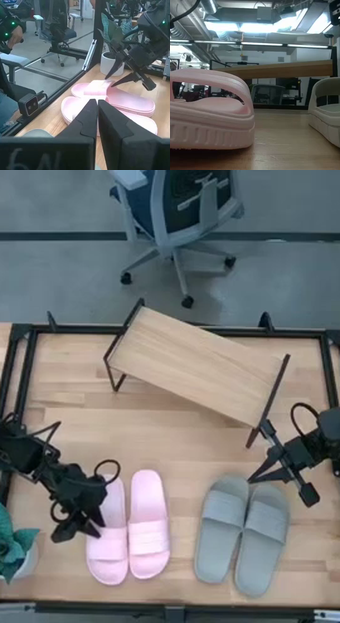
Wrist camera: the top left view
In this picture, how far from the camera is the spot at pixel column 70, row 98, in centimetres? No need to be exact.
Depth: 45 cm.
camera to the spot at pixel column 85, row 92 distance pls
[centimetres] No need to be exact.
Depth: 45 cm.
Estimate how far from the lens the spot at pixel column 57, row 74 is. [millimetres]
2391 mm.
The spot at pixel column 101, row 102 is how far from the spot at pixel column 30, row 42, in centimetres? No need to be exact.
I'd say 402 cm.
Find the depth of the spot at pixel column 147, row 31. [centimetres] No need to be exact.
38 cm from the camera.
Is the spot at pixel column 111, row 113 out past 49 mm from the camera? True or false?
True.
